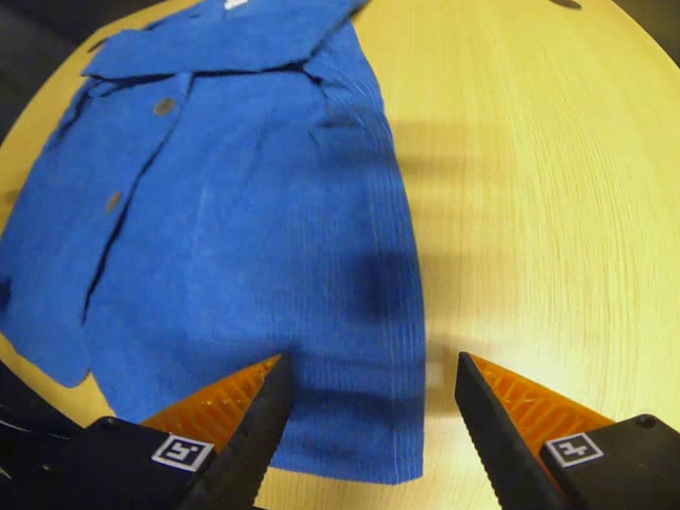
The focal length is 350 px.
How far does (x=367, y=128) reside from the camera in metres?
0.215

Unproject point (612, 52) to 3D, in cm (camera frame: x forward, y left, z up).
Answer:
(20.6, -28.7, 24.5)

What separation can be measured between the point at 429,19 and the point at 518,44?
9.8cm

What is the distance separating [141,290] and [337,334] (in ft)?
0.465

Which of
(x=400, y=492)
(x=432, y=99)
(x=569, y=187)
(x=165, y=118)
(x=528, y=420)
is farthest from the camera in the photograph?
(x=165, y=118)

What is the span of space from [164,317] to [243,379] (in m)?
0.101

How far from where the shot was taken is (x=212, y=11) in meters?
0.350

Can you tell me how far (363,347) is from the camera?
0.173 m

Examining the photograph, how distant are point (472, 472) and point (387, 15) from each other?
452 millimetres

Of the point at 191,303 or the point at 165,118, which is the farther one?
the point at 165,118

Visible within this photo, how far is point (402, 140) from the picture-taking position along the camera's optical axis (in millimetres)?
214

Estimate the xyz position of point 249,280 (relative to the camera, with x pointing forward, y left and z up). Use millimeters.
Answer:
(197, 54, -17)

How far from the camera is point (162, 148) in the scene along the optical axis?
0.248m

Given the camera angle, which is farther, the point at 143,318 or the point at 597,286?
the point at 143,318

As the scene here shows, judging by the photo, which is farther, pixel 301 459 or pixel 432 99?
pixel 432 99

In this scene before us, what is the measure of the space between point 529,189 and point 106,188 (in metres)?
0.330

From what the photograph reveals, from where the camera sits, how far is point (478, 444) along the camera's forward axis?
4.15 inches

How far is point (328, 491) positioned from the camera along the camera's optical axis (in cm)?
15.7

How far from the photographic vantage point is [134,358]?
19.0 centimetres

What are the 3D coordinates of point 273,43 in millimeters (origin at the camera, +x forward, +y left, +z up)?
(255, 68, 222)

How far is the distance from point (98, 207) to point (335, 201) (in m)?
0.209

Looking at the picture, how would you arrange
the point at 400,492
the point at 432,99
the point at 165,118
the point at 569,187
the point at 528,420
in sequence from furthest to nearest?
the point at 165,118
the point at 432,99
the point at 569,187
the point at 400,492
the point at 528,420

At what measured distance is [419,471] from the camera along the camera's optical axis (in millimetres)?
149
